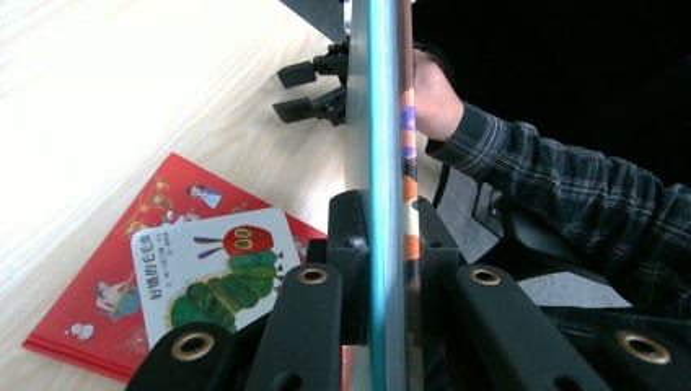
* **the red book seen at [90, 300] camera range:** 9.9 in
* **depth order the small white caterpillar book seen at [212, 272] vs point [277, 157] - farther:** Point [277, 157]
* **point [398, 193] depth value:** 3.1 in
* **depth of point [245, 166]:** 14.2 in
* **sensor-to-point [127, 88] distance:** 13.3 in
